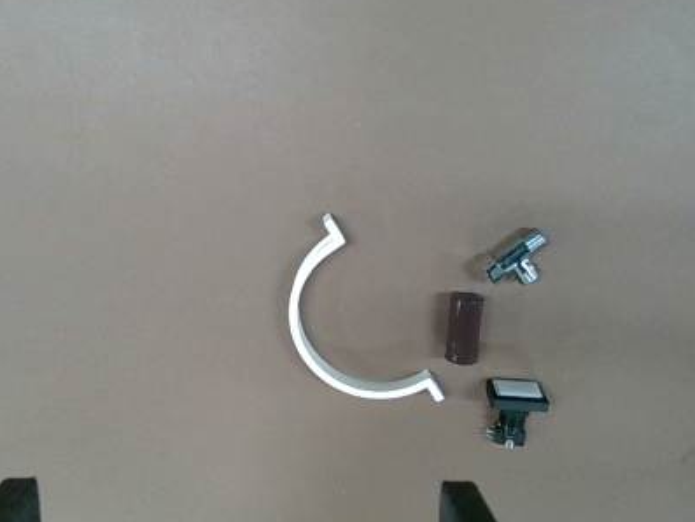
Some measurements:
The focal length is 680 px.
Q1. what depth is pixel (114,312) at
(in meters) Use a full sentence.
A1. The distance between the lens and pixel (114,312) is 0.638 m.

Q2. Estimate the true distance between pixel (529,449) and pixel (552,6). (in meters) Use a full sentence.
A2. The segment joining pixel (529,449) and pixel (552,6) has a length of 0.404 m.

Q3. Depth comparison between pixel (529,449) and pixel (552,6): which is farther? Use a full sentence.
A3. From the camera's viewpoint, the farther of pixel (529,449) and pixel (552,6) is pixel (529,449).

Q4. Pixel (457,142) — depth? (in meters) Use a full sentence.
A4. The z-distance from the camera to pixel (457,142) is 0.604 m.

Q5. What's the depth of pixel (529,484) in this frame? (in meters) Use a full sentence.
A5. The distance between the lens and pixel (529,484) is 0.680 m.

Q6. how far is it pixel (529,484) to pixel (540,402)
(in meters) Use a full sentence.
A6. From pixel (529,484) to pixel (540,402) it is 0.108 m.

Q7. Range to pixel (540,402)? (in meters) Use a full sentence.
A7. Measured from the camera, pixel (540,402) is 0.625 m away.

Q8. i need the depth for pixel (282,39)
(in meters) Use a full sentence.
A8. As far as I can tell, pixel (282,39) is 0.582 m from the camera.

